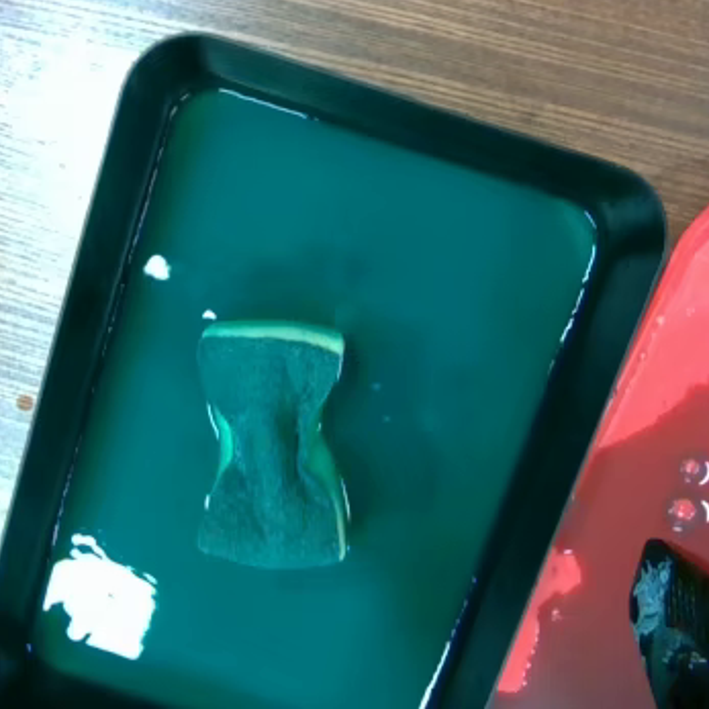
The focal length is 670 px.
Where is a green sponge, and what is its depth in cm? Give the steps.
Position in the image: (272, 526)
Endpoints: (273, 323), (273, 566)
Size in the image = 566 - 323 = 243 px
True size ≈ 8.9 cm
Depth = focal length * true size / size in the image = 670 * 8.9 / 243 = 24.5 cm
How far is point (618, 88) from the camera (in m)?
0.248
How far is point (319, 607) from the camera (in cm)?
27.7
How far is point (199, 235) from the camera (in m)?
0.260
